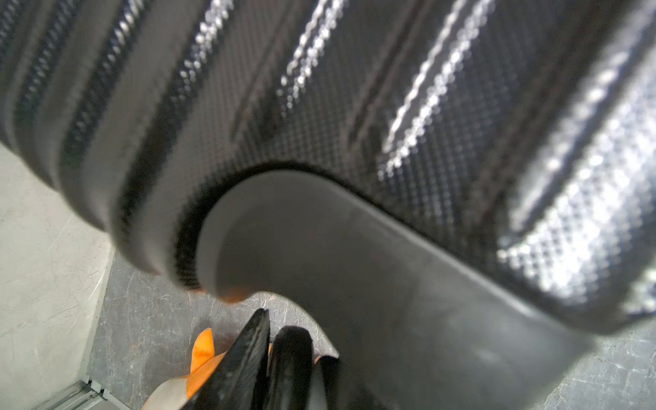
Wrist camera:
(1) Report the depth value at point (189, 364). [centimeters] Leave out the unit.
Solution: 32.5
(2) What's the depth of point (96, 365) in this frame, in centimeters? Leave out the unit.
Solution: 36.8
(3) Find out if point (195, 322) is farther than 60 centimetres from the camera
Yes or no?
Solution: no
